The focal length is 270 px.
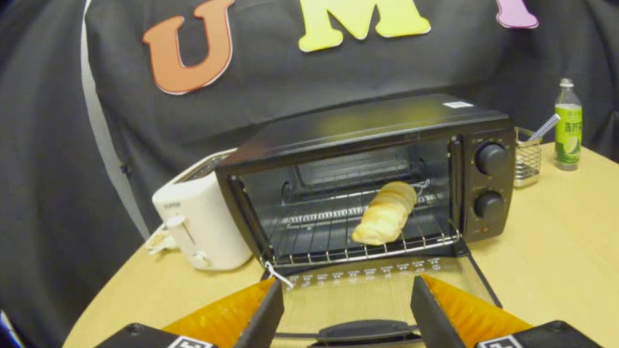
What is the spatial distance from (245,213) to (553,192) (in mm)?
471

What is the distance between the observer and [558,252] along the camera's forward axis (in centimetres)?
20.5

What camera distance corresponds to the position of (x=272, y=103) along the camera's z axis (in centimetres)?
66.3

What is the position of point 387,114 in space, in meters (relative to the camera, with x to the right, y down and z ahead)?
(0.095, -0.086, 0.322)

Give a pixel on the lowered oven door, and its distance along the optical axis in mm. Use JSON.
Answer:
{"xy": [383, 289], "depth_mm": 266}

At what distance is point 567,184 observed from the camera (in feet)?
1.03

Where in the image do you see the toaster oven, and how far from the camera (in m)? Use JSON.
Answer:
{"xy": [374, 181], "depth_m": 0.446}

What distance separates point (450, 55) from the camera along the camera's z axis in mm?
557

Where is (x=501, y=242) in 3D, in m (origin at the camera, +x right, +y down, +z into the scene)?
(0.234, 0.097, 0.265)

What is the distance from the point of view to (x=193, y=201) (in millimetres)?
332

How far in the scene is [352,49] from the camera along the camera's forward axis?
60.2cm

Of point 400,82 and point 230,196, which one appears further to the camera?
point 400,82

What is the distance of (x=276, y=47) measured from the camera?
628mm

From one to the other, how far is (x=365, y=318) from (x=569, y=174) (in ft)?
1.56

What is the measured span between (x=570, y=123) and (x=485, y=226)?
0.34m

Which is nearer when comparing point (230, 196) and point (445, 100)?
point (230, 196)

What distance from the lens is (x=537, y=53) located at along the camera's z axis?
498mm

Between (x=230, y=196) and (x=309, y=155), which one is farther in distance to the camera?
(x=230, y=196)

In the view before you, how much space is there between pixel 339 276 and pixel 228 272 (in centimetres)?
16.9
